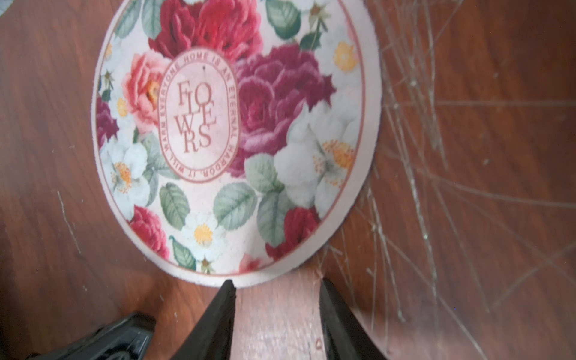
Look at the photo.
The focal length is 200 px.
**In the gripper's frame of reference, is the rose coaster seen at 238,91 up or down from the jaws' axis, and how much in centimetres? Number only. Use signs: + is down.**
-7.8

**how much further forward from the fingertips to the rose coaster seen at 238,91
(in centimetres) Number only.**
5.0

**If the gripper were to line up with the rose coaster seen at 238,91, would it shift left or right?**
left

